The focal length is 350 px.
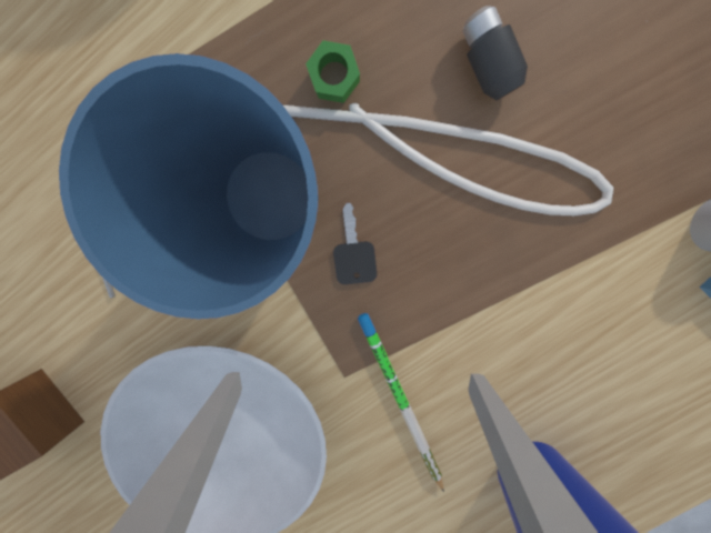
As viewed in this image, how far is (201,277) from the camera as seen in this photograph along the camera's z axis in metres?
0.144

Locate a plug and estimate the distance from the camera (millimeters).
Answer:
(494,53), 175 millimeters

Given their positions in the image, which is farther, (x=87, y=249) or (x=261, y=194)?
(x=261, y=194)

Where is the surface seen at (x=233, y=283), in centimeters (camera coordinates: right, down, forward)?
(-5.0, 0.7, 14.1)

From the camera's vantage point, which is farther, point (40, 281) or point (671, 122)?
point (40, 281)

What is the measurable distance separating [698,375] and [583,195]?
0.489 feet

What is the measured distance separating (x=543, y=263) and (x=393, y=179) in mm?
109

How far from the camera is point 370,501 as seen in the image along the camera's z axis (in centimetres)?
25.5

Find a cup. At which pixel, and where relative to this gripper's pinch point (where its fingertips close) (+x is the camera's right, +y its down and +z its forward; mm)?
(188, 185), offset (-82, -77, 58)

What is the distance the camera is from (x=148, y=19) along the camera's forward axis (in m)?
0.196

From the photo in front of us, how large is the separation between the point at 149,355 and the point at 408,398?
17.9 centimetres

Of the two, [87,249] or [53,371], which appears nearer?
[87,249]

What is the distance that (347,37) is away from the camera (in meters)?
0.195

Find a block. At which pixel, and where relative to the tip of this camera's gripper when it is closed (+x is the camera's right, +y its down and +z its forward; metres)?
(32,421), offset (-0.202, 0.060, 0.105)

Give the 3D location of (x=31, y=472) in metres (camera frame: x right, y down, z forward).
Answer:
(-0.237, 0.151, 0.254)

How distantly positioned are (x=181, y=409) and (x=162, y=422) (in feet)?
0.052

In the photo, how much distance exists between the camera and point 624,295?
222mm

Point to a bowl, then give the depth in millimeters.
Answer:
(253,449), 243 millimeters

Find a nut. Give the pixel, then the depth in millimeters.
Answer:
(326, 58), 190 millimeters

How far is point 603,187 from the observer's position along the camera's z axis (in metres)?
0.204

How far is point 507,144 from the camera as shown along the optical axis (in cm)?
20.1

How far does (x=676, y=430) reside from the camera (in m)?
0.240

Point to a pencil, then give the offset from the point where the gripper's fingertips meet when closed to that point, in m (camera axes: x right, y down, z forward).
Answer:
(400, 398), offset (0.030, 0.050, 0.117)
